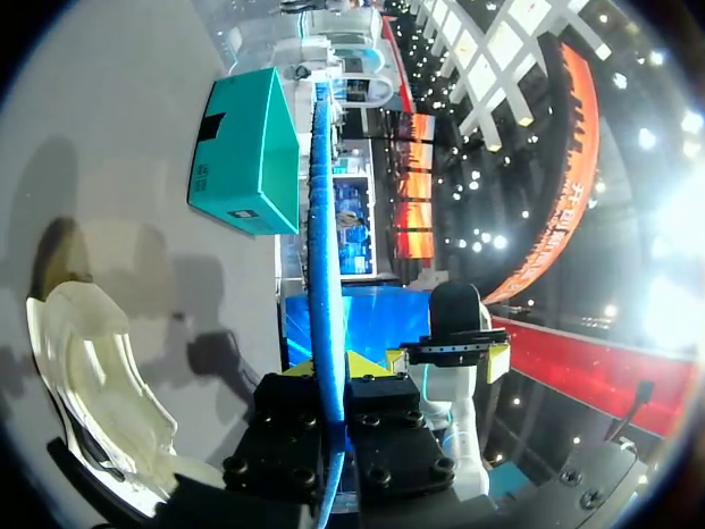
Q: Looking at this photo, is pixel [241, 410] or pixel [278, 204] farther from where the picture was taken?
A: pixel [278, 204]
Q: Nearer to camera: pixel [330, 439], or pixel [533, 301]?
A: pixel [330, 439]
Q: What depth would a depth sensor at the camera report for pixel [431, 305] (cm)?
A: 29.2 cm
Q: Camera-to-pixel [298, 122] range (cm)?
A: 421.4 cm
